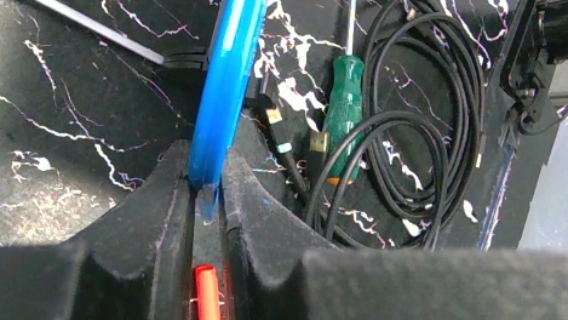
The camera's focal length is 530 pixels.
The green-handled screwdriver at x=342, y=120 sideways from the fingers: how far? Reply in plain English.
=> Lining my fingers up with the green-handled screwdriver at x=342, y=120 takes a sideways move of 3.4 in right.
